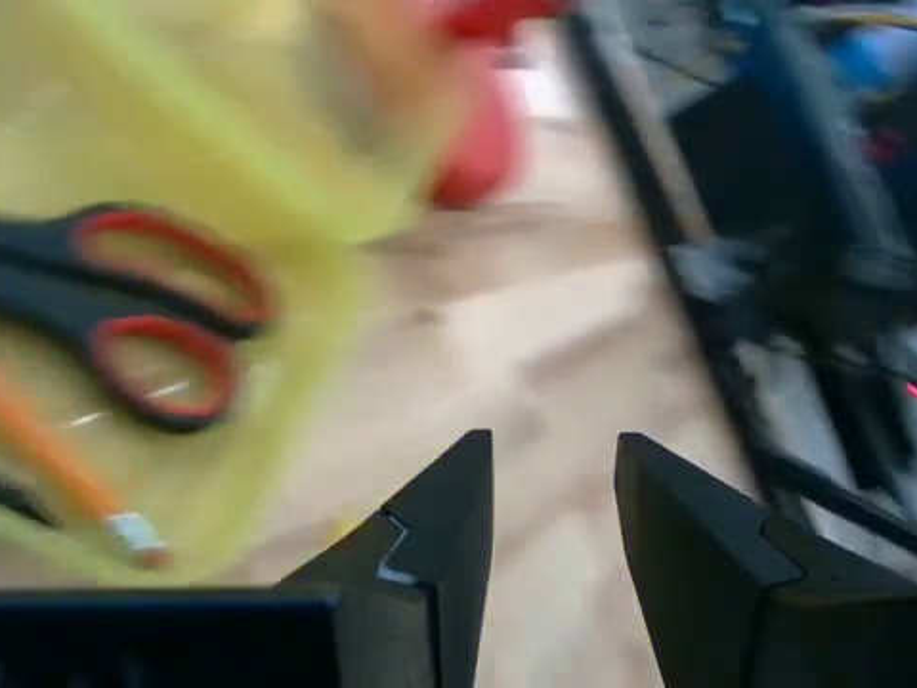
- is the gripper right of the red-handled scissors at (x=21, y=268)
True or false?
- True.
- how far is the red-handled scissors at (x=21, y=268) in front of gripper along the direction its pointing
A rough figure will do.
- 80mm.
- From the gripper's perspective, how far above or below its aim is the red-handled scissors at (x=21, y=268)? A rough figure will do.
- Up: 17mm.
